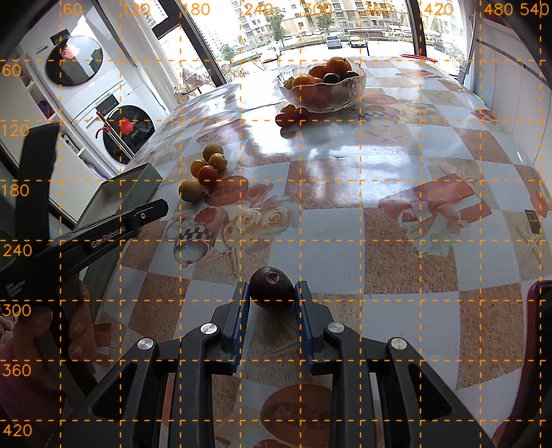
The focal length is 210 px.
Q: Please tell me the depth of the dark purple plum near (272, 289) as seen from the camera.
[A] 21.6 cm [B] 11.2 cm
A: B
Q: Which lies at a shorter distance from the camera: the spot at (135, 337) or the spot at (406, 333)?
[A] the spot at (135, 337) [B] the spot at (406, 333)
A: B
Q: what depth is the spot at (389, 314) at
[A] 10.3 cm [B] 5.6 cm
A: A
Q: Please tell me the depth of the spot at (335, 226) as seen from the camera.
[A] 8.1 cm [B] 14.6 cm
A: B
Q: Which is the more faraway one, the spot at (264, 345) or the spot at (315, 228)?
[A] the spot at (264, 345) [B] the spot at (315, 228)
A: B
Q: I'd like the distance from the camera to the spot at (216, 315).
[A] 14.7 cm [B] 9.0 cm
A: B
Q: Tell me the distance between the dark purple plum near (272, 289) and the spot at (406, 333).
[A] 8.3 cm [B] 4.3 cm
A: A
